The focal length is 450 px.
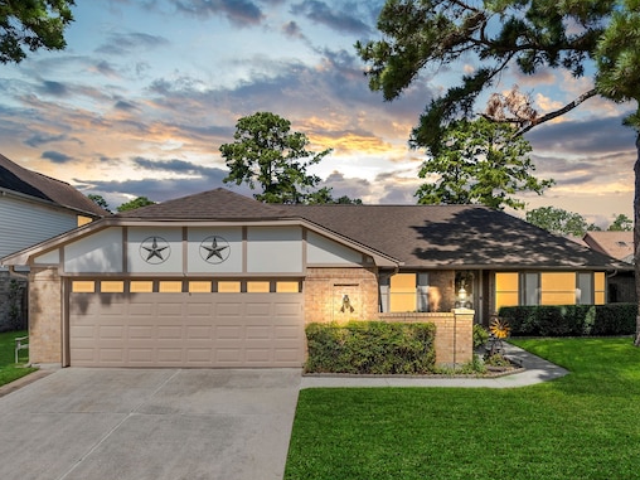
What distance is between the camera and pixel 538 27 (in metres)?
13.0

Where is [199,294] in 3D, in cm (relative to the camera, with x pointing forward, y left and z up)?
(1257, 328, -149)

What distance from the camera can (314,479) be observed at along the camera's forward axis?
5860 mm

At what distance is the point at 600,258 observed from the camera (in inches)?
702

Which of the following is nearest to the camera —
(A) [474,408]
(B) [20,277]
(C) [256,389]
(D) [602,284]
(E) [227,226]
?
(A) [474,408]

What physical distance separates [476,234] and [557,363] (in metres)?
7.69

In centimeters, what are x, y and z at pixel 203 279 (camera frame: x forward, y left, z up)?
(1254, 318, -107)

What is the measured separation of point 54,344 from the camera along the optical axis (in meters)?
12.7

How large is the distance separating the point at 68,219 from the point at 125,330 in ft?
53.6

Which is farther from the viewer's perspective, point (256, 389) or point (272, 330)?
point (272, 330)

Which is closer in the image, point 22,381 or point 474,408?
point 474,408

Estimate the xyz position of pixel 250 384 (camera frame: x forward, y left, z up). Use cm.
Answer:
(1076, 164, -343)

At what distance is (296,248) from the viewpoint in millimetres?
12322

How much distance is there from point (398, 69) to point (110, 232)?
9476 mm

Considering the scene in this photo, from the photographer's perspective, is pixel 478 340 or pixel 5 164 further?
pixel 5 164

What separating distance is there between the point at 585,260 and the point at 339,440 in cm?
1481

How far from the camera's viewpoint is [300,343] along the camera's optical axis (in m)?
12.4

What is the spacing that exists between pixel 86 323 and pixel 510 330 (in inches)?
582

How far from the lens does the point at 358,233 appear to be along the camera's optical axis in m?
19.5

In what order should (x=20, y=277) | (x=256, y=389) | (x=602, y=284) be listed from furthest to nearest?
(x=20, y=277) > (x=602, y=284) > (x=256, y=389)

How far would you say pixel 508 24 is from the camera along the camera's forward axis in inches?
532

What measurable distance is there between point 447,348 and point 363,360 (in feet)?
7.56

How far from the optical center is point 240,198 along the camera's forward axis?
14.0m
